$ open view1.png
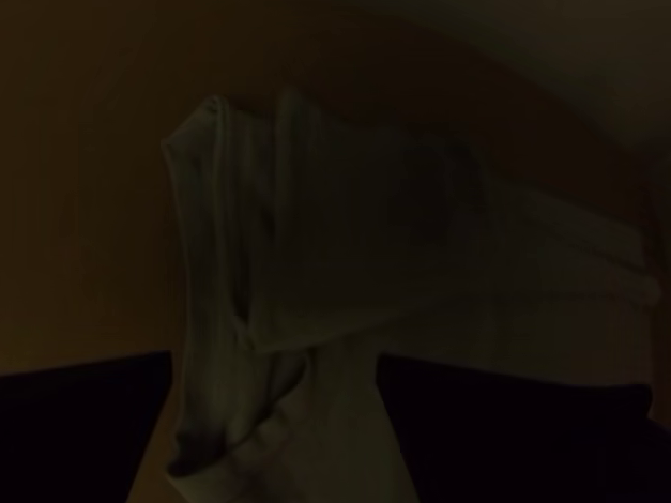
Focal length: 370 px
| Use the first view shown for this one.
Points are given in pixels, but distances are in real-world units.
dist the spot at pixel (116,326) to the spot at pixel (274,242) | 101mm |
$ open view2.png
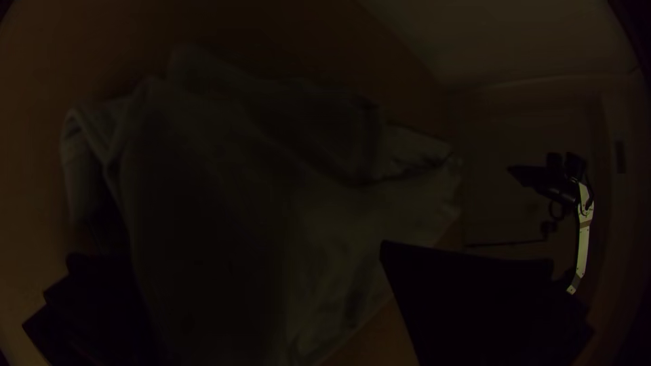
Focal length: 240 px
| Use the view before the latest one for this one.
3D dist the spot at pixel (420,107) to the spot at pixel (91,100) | 288mm |
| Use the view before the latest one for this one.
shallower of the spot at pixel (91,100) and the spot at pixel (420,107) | the spot at pixel (91,100) |
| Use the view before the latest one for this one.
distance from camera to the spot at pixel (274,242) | 211mm |
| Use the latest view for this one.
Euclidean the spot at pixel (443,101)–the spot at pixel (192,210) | 806mm |
